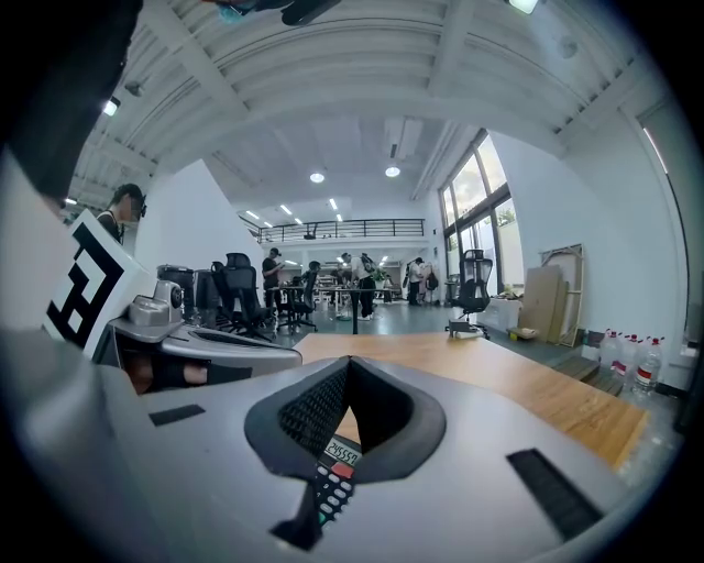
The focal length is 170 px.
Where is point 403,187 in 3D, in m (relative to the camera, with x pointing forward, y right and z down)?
(6.043, 2.075, -3.622)

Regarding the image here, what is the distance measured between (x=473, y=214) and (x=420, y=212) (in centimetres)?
288.2

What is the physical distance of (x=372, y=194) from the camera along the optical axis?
6.17 meters

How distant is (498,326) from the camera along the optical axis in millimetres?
2061

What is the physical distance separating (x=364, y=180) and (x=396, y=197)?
1.44m

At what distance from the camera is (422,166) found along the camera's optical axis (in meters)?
4.94

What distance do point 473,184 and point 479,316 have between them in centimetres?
336.4

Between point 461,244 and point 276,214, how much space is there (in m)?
6.91

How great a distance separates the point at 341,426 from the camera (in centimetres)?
28.5

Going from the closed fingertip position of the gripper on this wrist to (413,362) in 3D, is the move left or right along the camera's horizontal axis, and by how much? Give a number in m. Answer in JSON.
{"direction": "right", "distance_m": 0.247}

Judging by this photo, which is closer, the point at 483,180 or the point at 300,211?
the point at 483,180

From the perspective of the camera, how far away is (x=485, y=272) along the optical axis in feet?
6.24

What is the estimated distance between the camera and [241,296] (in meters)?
1.67

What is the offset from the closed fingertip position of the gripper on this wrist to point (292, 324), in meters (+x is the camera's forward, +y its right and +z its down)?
(2.657, -1.034, 0.780)

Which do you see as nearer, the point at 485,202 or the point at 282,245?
the point at 485,202

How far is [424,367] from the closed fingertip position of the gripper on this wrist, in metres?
0.57

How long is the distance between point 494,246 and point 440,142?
309.9 centimetres

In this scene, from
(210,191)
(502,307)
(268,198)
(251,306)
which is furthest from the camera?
(268,198)

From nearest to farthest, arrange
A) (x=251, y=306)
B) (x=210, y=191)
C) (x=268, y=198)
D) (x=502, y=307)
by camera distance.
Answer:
(x=251, y=306) → (x=502, y=307) → (x=210, y=191) → (x=268, y=198)

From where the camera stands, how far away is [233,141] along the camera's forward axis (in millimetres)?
3304

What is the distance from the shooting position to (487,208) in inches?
118.91

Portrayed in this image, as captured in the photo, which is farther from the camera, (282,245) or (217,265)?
(282,245)

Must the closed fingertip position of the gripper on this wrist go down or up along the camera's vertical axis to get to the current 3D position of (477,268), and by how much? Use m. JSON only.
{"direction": "up", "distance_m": 0.170}

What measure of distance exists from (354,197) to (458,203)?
3.78 metres

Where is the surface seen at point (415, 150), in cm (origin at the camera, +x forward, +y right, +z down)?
(424.0, 198.5, -397.2)

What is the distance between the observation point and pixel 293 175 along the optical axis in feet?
17.27

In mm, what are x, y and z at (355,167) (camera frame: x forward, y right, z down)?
(5168, 153, -3826)
